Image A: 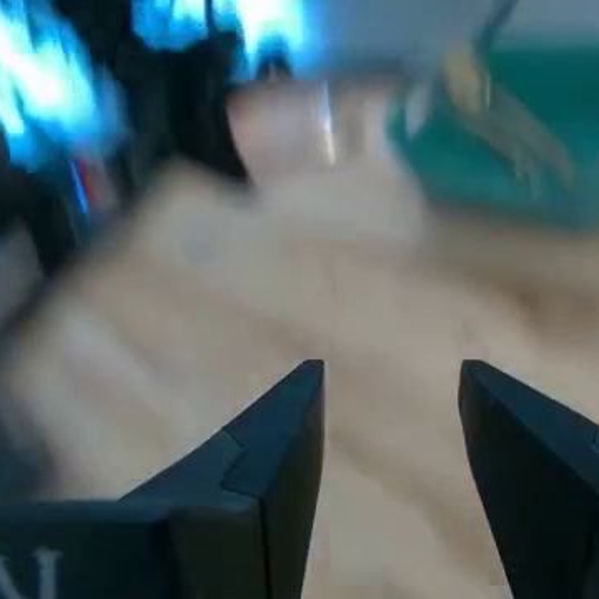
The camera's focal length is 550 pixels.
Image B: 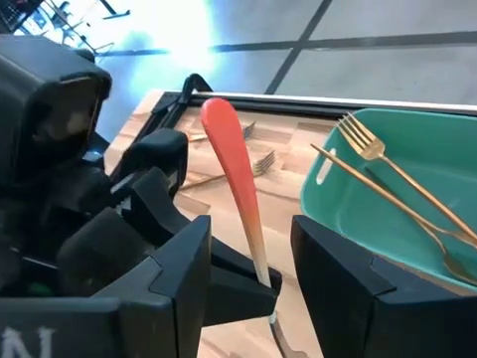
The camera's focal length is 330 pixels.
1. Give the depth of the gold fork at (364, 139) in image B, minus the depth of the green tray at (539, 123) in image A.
-12.9 centimeters.
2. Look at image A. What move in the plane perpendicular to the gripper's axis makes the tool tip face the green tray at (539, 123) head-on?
15.7 centimeters to the right; 3.1 centimeters up.
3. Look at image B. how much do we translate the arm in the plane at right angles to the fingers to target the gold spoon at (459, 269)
20.4 centimeters to the right; 12.9 centimeters down.
